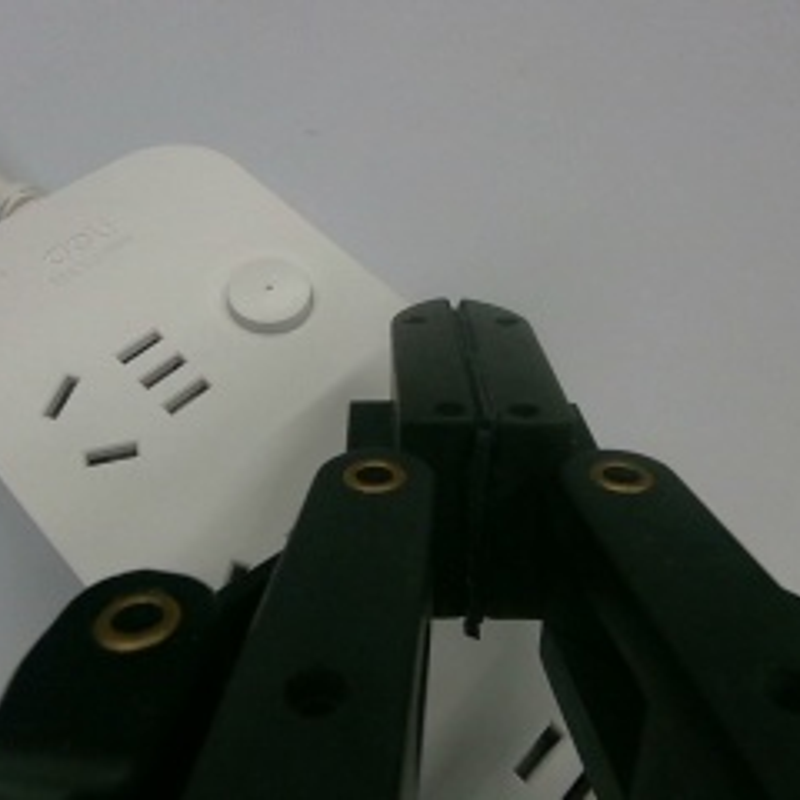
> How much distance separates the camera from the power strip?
about 12.6 cm
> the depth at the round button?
about 12.3 cm
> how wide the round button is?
about 1.4 cm
